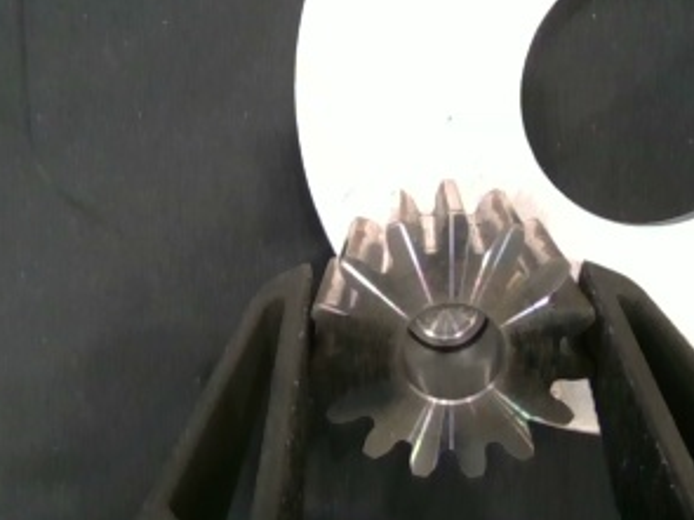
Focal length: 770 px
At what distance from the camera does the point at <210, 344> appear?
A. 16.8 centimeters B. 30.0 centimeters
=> A
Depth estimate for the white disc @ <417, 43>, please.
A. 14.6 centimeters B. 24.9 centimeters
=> A
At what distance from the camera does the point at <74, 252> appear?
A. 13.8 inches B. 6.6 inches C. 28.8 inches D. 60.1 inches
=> B
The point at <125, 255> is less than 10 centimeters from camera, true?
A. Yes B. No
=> B
